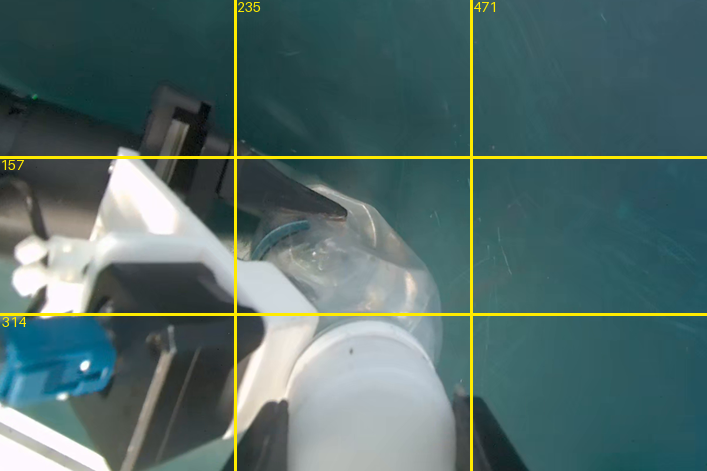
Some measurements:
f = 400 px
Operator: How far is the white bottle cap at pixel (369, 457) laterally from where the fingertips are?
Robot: Looks like 0.002 meters to the right.
